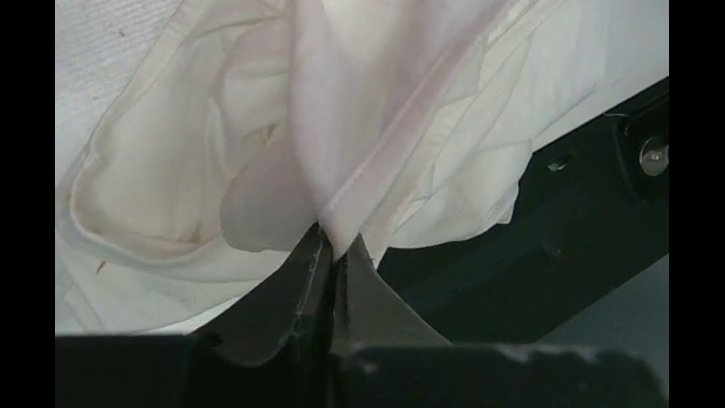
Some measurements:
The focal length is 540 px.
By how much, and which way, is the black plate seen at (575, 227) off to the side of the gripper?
Right: 0.167 meters

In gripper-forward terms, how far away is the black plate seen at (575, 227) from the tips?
0.143 meters

